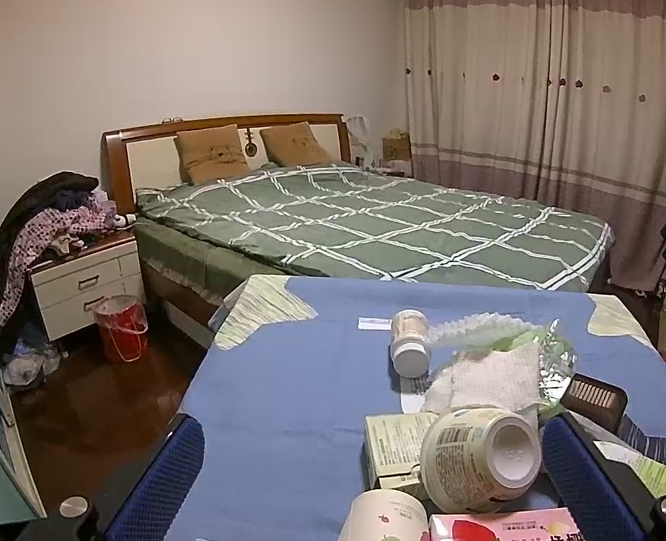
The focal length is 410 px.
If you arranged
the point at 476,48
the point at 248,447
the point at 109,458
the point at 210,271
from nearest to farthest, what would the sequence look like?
the point at 248,447, the point at 109,458, the point at 210,271, the point at 476,48

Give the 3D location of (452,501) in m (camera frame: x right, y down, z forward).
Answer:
(0.085, 0.166, 0.258)

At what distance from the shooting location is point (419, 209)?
204.4 cm

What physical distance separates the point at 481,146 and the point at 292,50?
1.673 m

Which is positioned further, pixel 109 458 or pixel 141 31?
pixel 141 31

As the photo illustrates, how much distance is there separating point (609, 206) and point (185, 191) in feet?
9.183

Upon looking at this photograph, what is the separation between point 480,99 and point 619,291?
186.3cm

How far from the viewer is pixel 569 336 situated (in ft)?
1.686

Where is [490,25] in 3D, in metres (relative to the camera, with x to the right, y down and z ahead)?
(1.225, -2.032, 2.774)

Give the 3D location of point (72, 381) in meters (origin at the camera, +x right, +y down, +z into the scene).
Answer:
(-1.219, 0.479, 1.595)

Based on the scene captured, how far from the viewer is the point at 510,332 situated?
1.285ft

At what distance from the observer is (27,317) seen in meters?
1.596

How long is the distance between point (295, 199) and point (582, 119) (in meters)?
2.175

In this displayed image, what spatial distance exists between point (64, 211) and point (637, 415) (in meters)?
2.131

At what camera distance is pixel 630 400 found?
0.375 metres

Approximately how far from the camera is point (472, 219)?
1863 mm

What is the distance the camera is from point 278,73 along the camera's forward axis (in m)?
2.732

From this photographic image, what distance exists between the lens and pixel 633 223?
7.751 feet

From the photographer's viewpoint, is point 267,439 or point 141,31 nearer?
point 267,439

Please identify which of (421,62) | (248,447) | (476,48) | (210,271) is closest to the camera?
(248,447)

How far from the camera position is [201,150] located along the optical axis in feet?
7.557

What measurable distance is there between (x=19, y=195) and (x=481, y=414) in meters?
2.359

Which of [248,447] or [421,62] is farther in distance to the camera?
[421,62]
